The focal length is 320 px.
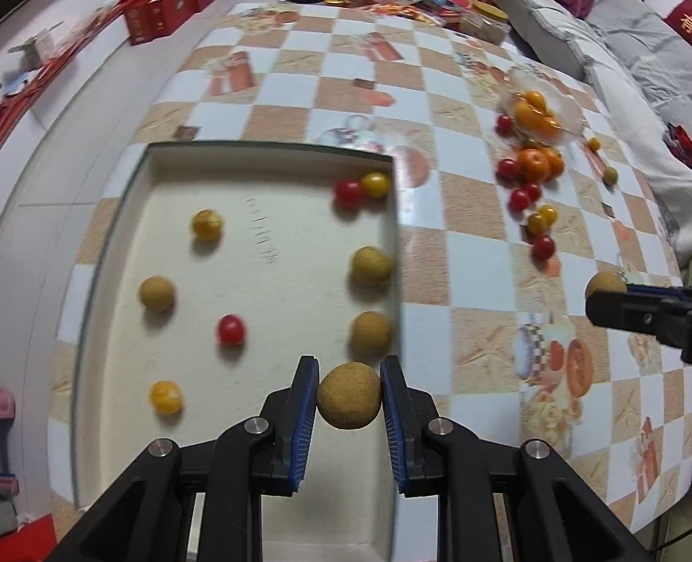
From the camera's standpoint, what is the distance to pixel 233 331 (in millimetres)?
186

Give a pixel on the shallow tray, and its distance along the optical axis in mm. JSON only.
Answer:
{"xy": [264, 151], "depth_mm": 231}

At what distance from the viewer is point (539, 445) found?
62 mm

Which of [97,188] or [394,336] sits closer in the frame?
[394,336]

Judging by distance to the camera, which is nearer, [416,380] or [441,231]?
[416,380]

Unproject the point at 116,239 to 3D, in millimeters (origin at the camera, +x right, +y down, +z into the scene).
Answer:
(-171, -31, 192)

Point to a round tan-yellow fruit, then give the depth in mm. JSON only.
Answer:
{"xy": [350, 396], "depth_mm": 104}

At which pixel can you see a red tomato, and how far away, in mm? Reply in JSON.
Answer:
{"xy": [231, 330], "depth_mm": 186}

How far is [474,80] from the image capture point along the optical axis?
359 mm

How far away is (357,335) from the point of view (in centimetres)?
19.5

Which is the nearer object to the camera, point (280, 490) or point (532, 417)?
point (280, 490)

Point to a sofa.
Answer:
(657,86)

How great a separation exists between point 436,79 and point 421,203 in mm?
217

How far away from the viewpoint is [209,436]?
6.89 inches

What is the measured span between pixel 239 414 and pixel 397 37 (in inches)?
20.48

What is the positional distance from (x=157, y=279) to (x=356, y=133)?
21.9 centimetres

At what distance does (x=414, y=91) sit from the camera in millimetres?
325

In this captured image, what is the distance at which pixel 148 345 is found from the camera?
19.0cm

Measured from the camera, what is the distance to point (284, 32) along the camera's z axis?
0.353 metres

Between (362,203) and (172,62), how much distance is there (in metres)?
1.617

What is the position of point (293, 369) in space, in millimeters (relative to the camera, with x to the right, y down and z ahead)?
(-34, 57, 199)
